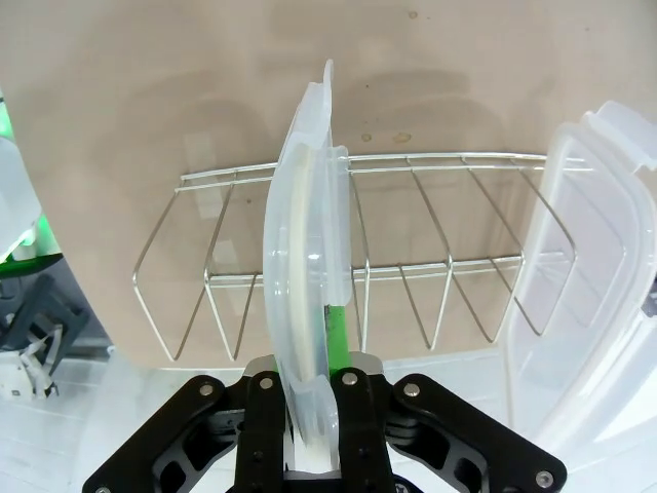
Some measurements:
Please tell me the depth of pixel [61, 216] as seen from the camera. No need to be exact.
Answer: 0.25 m
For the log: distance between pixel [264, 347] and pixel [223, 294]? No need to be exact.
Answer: 0.07 m
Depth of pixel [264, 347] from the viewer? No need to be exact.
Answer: 0.34 m
